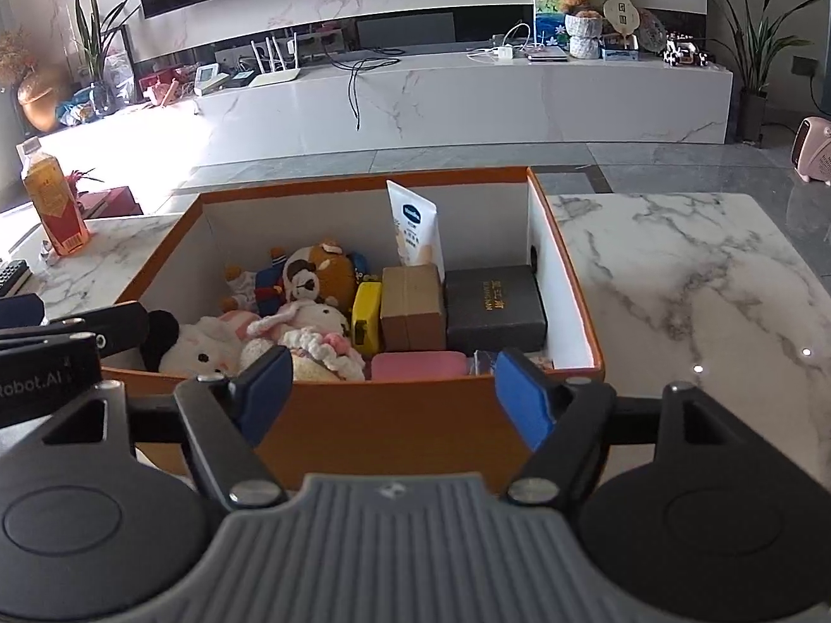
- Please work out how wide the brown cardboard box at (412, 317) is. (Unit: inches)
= 1.8
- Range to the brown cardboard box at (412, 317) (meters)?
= 0.330
